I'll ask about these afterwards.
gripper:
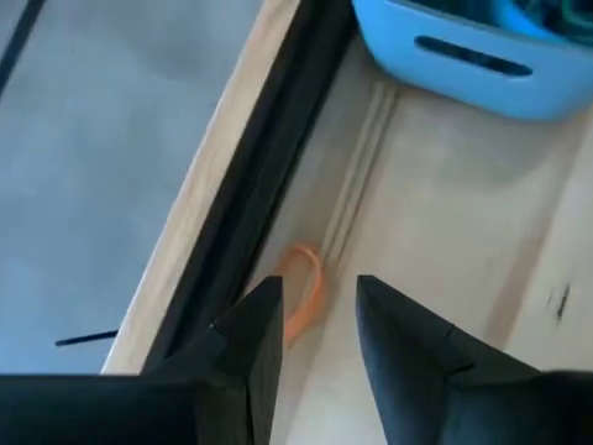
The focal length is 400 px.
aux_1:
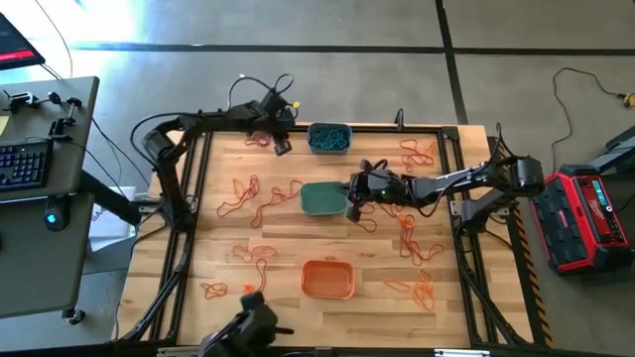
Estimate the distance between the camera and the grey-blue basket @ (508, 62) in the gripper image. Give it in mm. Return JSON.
{"value_mm": 115}
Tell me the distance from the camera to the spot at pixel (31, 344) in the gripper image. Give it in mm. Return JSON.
{"value_mm": 1142}
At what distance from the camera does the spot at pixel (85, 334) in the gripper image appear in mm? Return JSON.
{"value_mm": 1110}
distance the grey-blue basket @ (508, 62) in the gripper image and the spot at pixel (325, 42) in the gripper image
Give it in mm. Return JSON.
{"value_mm": 69}
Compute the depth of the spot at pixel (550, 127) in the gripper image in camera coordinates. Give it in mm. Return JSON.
{"value_mm": 147}
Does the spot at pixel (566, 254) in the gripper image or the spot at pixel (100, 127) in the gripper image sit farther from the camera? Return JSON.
{"value": "spot at pixel (100, 127) in the gripper image"}
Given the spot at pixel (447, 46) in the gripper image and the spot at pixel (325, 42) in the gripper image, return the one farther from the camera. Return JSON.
{"value": "spot at pixel (325, 42) in the gripper image"}
